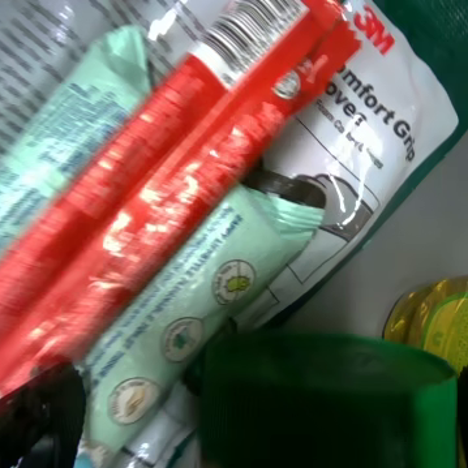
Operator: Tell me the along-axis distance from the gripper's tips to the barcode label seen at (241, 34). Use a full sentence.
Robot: Projected onto the approach axis, the distance from the fingertips to the barcode label seen at (241, 34) comes to 4.0 cm.
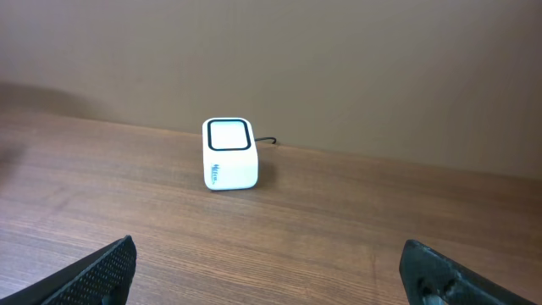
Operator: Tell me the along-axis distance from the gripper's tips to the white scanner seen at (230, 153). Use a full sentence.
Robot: Projected onto the approach axis, the distance from the fingertips to the white scanner seen at (230, 153) comes to 33.4 cm.
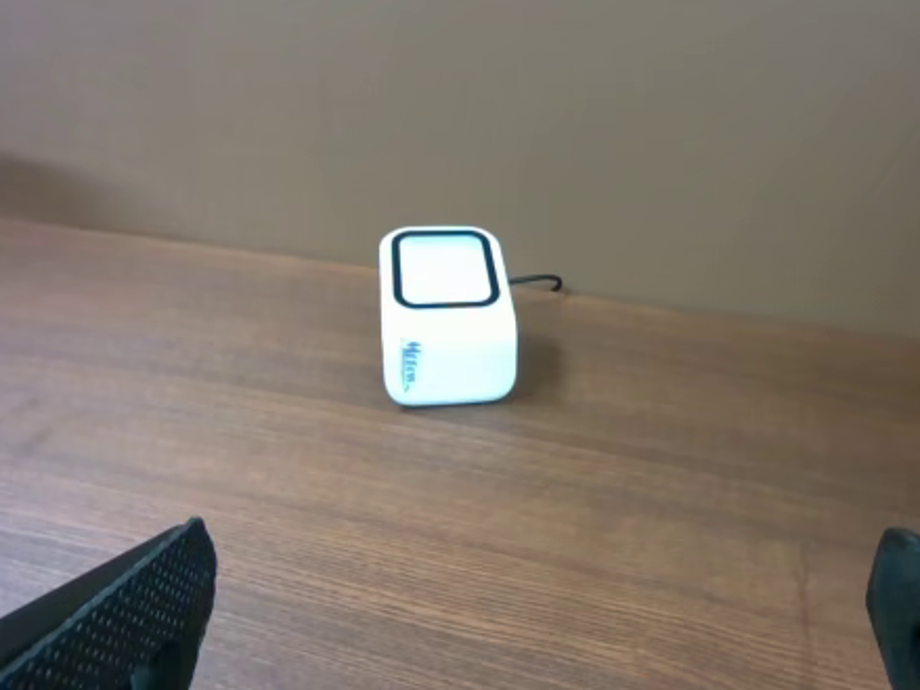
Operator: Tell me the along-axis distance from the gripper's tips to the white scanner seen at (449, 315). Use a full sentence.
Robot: Projected onto the approach axis, the distance from the fingertips to the white scanner seen at (449, 315) comes to 33.4 cm.
